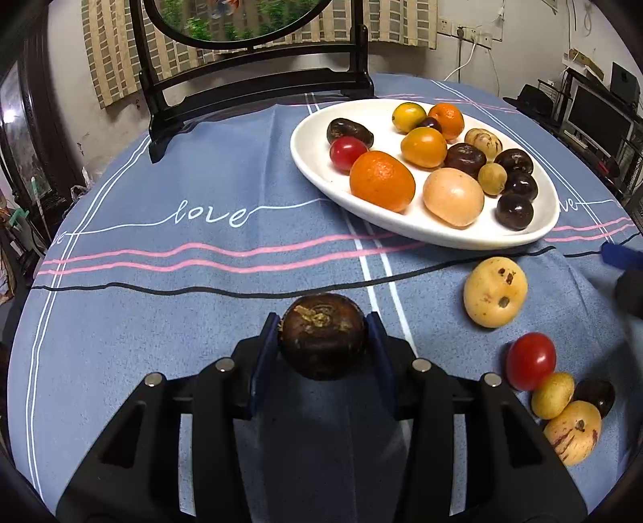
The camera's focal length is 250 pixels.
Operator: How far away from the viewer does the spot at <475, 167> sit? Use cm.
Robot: 18.0 cm
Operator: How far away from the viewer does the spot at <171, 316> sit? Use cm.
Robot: 12.7 cm
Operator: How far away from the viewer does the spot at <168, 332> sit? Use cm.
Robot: 12.0 cm
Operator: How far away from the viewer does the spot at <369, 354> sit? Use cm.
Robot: 11.3 cm
